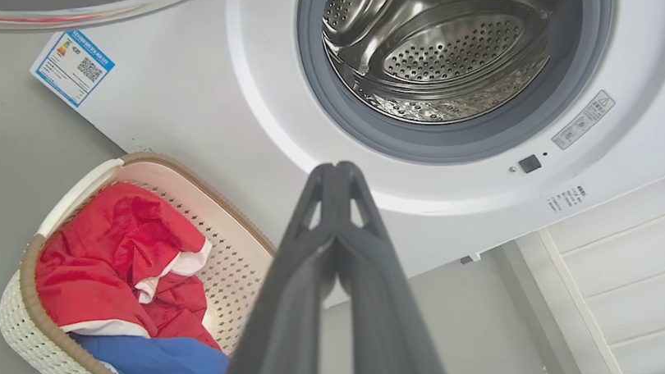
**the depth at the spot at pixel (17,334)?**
Somewhere near 14.7 inches.

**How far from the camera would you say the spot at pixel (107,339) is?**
About 15.6 inches from the camera.

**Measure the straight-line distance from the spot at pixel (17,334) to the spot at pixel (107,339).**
Around 2.9 inches.

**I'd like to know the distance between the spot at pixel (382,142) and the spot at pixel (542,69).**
I get 8.5 inches.

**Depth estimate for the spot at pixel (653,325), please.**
61.7 inches or so.

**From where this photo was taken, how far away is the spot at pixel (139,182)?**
About 19.6 inches from the camera.

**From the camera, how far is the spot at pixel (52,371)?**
I'd say 15.5 inches.

